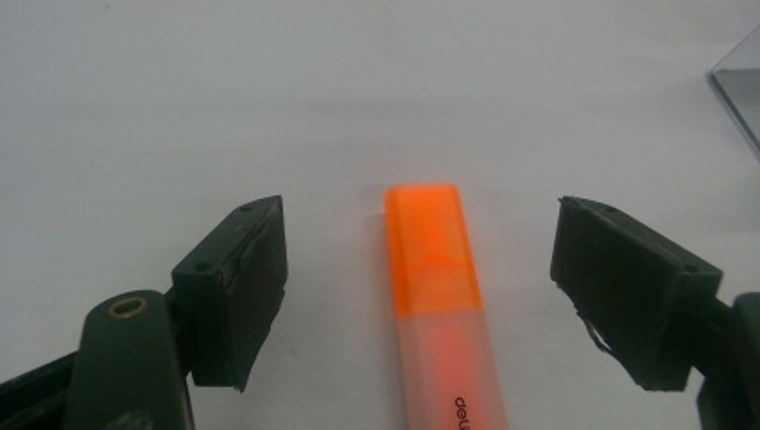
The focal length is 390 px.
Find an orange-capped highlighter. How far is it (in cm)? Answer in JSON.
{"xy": [452, 389], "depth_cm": 9.8}
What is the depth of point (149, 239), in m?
0.124
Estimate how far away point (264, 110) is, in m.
0.151
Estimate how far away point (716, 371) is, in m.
0.061
